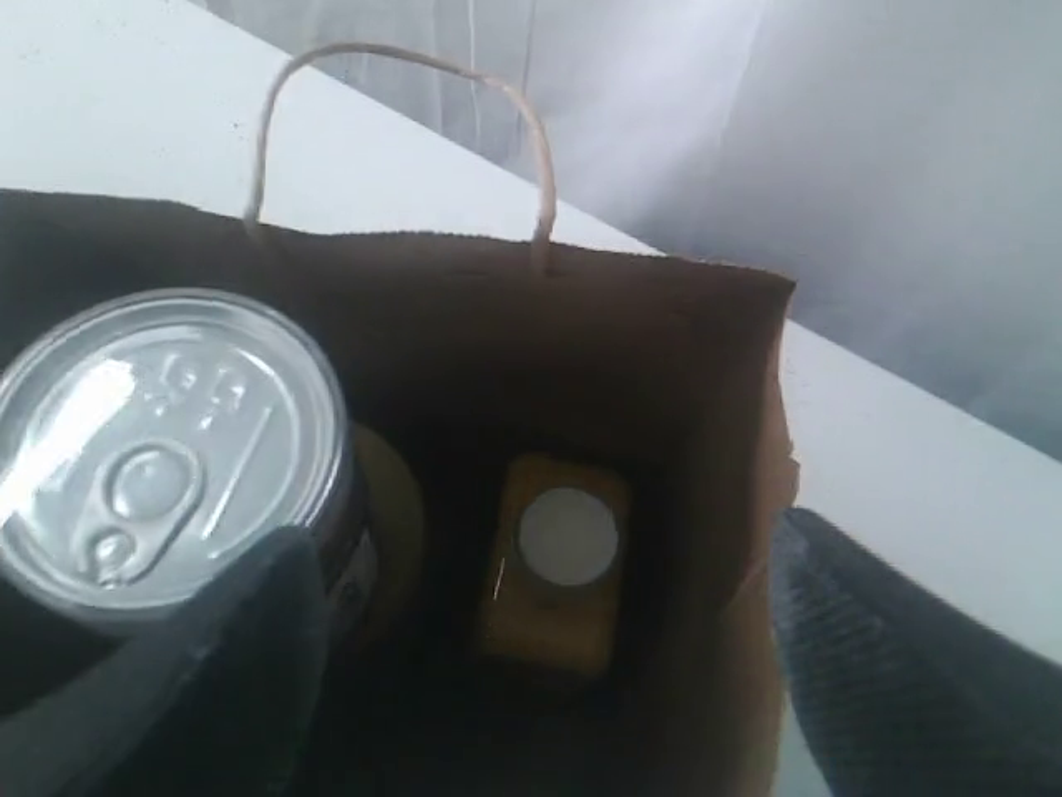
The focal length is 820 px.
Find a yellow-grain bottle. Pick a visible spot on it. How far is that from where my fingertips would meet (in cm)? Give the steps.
Where the fingertips would meet: pixel (539, 593), depth ≈ 12.0 cm
Yellow-grain bottle: pixel (540, 623), depth ≈ 29.7 cm
Forward = object depth - fingertip depth = 29.7 - 12.0 = 17.7 cm
Right of the fingertips ≈ 0.3 cm
Down from the fingertips ≈ 6.1 cm
Straight-line distance = √(forward² + right² + down²) = √(17.7² + 0.3² + 6.1²) = 18.7 cm
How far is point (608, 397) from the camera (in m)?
0.283
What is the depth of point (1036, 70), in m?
0.405
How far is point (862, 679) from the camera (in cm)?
9.1
